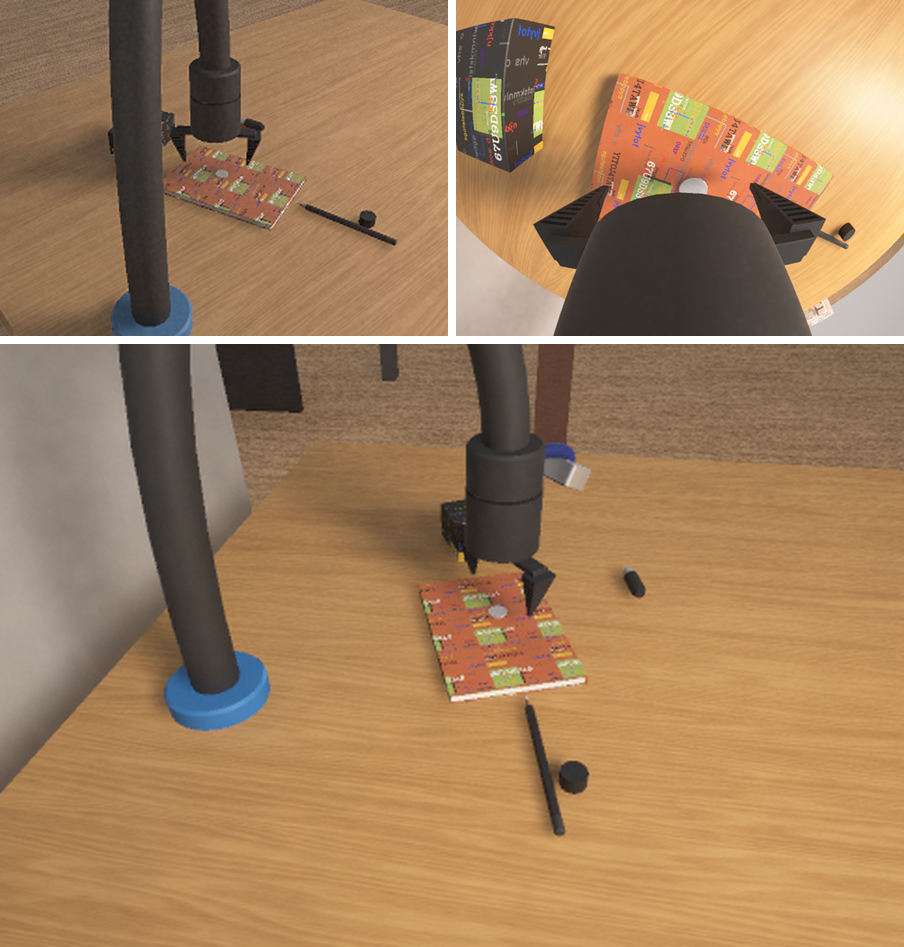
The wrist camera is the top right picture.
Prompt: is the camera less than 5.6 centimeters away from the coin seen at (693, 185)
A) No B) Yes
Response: A)

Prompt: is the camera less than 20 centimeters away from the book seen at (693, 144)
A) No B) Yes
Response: B)

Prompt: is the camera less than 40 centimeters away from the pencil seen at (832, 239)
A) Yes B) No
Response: A)

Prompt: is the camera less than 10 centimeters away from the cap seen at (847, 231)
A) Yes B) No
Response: B)

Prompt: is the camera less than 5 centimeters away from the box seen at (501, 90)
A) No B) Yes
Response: A)

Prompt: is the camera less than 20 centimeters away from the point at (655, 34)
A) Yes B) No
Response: A)

